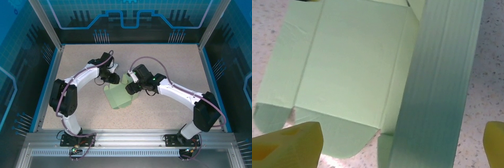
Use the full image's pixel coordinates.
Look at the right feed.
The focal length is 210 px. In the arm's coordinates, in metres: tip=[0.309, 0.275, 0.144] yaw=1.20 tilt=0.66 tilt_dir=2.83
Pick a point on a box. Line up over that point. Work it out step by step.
Box: pixel (351, 59)
Spot straight below the gripper: (404, 125)
Error right in the image ≈ -0.063 m
Error up in the image ≈ 0.059 m
Image right, in the arm's axes = (cos(yaw), sin(yaw)) = (cos(1.20), sin(1.20)) = (0.362, 0.932)
Image up, in the arm's axes = (-sin(yaw), cos(yaw)) = (-0.932, 0.362)
Move = error right × image right + error up × image up = -0.063 × (0.362, 0.932) + 0.059 × (-0.932, 0.362) = (-0.078, -0.037) m
New position = tip + move = (0.309, 0.275) + (-0.078, -0.037) = (0.231, 0.238) m
Distance to move = √((-0.078)² + (-0.037)²) = 0.086 m
Lined up already (within 0.02 m)? 0.086 ≥ 0.02, so no
